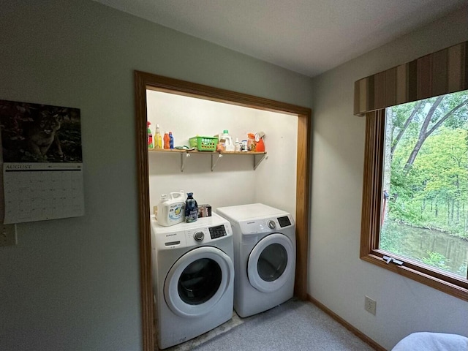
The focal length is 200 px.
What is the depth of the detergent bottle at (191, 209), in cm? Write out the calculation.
Opposite edges: (191, 192), (191, 222)
True size: about 27.5 cm
Size in pixels = 222 - 192 = 30 px
Distance = focal length * true size / size in pixels = 200 * 27.5 / 30 = 183.3 cm
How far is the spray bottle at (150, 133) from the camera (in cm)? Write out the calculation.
Opposite edges: (149, 121), (150, 148)
True size: about 26.8 cm
Size in pixels = sqrt((150 - 149)^2 + (148 - 121)^2) = 27 px
Distance = focal length * true size / size in pixels = 200 * 26.8 / 27 = 198.5 cm
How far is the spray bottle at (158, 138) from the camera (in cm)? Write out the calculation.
Opposite edges: (157, 124), (158, 149)
True size: about 25.2 cm
Size in pixels = sqrt((158 - 157)^2 + (149 - 124)^2) = 25 px
Distance = focal length * true size / size in pixels = 200 * 25.2 / 25 = 201.6 cm
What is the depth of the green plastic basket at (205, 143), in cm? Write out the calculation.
Opposite edges: (188, 141), (218, 143)
True size: about 31.5 cm
Size in pixels = sqrt((218 - 188)^2 + (143 - 141)^2) = 30 px
Distance = focal length * true size / size in pixels = 200 * 31.5 / 30 = 210.0 cm
